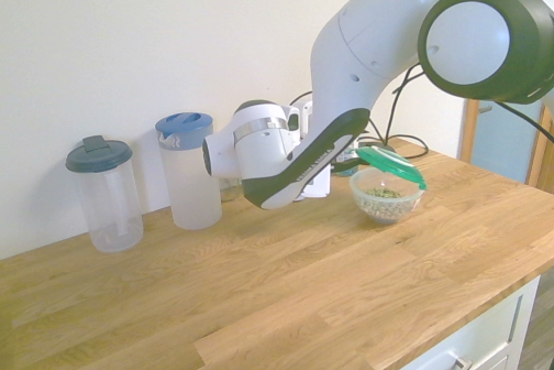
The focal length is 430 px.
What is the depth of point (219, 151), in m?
0.75
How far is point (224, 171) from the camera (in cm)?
76.5
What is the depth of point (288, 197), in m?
0.68
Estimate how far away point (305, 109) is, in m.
0.81
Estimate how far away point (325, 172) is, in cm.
87.3
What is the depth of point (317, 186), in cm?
87.2
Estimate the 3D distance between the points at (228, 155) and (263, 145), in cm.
9.0
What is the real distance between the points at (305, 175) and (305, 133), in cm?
20.7
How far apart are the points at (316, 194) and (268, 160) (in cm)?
23.5
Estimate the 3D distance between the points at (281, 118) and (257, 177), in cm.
10.8
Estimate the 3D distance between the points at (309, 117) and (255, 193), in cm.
23.1
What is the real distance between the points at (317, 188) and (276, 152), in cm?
22.6
